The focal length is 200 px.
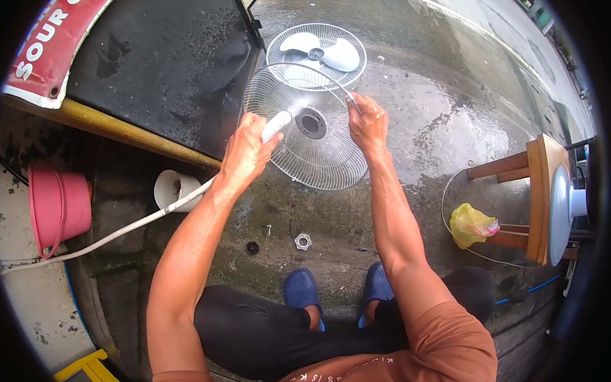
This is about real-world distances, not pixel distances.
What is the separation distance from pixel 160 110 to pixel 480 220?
0.957 metres

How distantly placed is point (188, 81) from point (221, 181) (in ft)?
0.953

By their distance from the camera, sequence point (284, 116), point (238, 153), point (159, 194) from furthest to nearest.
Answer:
point (159, 194) > point (284, 116) > point (238, 153)

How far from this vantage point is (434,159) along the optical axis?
2.200 feet

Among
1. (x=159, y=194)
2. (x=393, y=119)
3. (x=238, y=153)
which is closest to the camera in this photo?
(x=238, y=153)

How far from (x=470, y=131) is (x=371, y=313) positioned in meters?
0.866

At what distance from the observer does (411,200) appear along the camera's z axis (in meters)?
0.678

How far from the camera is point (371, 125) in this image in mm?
351

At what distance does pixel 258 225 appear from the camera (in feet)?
2.311

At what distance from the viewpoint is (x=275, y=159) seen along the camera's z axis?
71.1 cm

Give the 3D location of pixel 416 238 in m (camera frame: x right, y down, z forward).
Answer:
(0.207, 0.088, 0.326)

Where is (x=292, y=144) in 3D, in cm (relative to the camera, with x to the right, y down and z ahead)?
(-4.6, -15.9, 67.8)

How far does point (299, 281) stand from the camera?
620 mm

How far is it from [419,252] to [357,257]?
1.244ft

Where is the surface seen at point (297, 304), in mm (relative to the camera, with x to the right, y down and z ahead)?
(-23, 357, 561)

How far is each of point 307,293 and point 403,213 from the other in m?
0.422

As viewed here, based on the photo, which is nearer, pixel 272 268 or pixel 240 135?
pixel 240 135

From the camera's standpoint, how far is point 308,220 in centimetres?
69.7

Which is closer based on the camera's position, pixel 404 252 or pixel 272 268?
pixel 404 252

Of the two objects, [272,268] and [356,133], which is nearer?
[356,133]

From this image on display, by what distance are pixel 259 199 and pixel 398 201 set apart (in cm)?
50.1

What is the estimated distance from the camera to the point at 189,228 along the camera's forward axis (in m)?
0.247

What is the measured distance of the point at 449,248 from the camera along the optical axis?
25.22 inches
